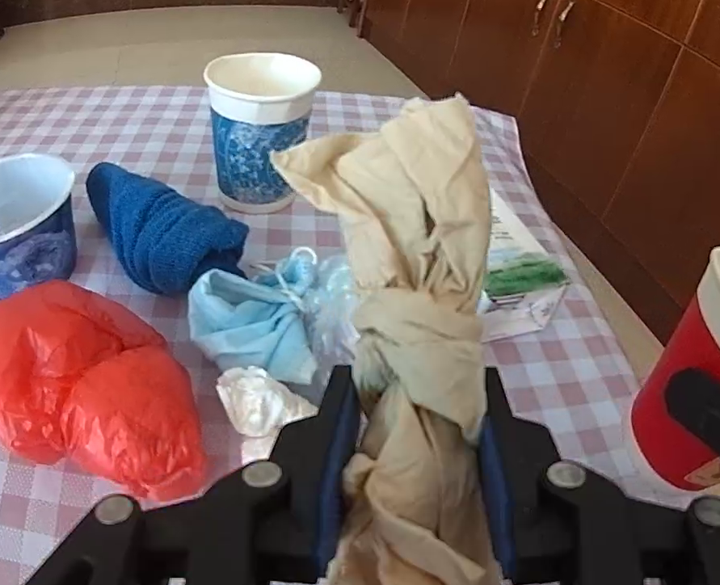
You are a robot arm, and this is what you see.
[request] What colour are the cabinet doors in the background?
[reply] reddish brown
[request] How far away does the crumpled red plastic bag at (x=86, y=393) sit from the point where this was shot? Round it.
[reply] 6in
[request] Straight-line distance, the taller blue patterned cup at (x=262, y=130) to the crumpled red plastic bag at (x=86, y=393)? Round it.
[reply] 6in
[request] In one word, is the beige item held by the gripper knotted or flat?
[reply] knotted
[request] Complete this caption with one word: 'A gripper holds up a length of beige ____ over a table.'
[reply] cloth
